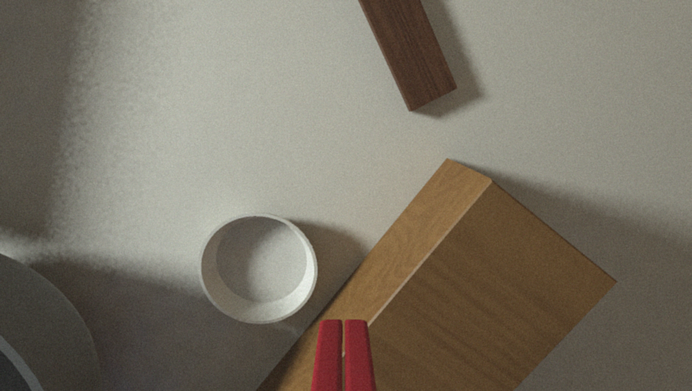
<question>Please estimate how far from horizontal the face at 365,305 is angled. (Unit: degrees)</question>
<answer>90</answer>
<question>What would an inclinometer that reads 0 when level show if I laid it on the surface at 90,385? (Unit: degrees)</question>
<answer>78</answer>
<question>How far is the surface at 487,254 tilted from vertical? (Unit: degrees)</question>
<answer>90</answer>
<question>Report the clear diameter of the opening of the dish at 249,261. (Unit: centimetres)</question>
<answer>5.7</answer>
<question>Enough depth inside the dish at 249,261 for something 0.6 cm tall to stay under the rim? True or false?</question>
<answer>true</answer>
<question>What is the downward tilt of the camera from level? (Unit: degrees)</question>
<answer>77</answer>
